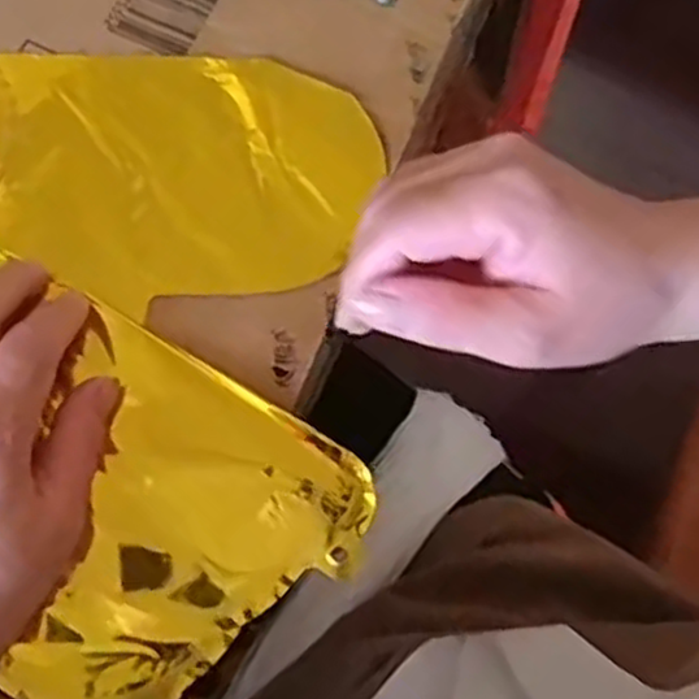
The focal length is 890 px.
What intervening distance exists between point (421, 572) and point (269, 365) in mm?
216

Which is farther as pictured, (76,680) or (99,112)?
(99,112)

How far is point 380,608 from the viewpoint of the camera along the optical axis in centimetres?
50.1

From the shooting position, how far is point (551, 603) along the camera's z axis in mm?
478

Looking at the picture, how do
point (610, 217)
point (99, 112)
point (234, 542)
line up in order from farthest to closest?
point (99, 112) > point (234, 542) > point (610, 217)

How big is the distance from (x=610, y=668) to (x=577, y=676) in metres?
0.012

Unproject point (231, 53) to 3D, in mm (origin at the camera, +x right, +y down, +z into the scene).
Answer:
(-52, -131, 381)

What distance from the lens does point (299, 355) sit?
1.147ft

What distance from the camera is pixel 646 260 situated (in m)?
0.295

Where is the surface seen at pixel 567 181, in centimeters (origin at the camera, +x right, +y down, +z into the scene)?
(6.9, -5.4, 29.3)

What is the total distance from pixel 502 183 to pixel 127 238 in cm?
15.1

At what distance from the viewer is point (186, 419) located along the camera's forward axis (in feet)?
1.091

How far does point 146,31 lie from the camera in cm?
37.6

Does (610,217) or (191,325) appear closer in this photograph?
(610,217)

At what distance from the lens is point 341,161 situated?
0.372 metres

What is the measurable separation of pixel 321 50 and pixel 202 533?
8.47 inches

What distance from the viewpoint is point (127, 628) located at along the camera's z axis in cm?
30.4

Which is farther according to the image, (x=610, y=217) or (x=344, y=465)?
(x=344, y=465)

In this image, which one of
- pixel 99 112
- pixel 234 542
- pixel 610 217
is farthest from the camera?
pixel 99 112

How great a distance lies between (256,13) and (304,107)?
0.056m

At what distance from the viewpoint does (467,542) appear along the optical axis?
20.73 inches

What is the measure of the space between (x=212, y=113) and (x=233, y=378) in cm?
11.5

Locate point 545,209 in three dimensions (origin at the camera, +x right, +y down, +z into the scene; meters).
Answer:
(0.059, -0.043, 0.280)
